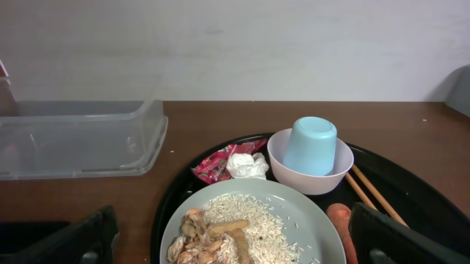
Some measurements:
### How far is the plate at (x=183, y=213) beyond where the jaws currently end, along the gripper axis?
143 millimetres.

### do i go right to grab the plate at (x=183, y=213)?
No.

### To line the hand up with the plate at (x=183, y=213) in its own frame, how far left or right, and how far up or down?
Left 62 millimetres, down 141 millimetres.

